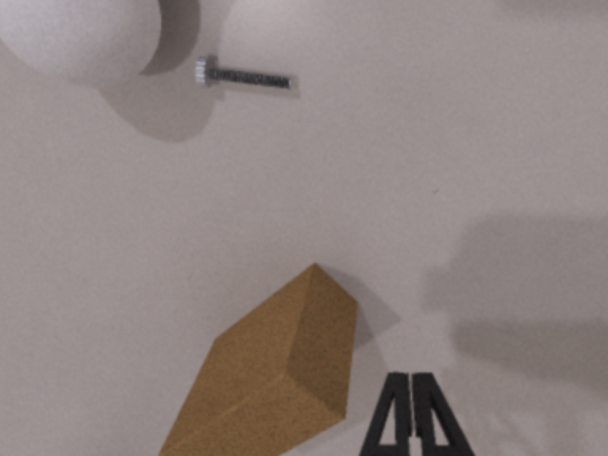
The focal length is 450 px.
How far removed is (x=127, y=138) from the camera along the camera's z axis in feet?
0.594

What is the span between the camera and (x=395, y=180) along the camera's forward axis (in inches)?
6.67

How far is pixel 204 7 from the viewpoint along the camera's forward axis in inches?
6.07

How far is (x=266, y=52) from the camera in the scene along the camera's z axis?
0.157 metres

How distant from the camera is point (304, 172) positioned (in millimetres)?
175

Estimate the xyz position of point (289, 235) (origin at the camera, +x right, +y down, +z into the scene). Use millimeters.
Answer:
(-4, 4, 189)

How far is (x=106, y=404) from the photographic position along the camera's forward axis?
0.261 m

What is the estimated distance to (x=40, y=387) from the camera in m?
0.262

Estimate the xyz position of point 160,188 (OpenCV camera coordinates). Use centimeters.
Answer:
(-5.4, -1.5, 18.9)

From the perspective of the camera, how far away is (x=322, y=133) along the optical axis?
16.6 centimetres

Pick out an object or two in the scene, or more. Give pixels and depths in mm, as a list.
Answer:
- box (267, 382): 142 mm
- bolt (236, 76): 156 mm
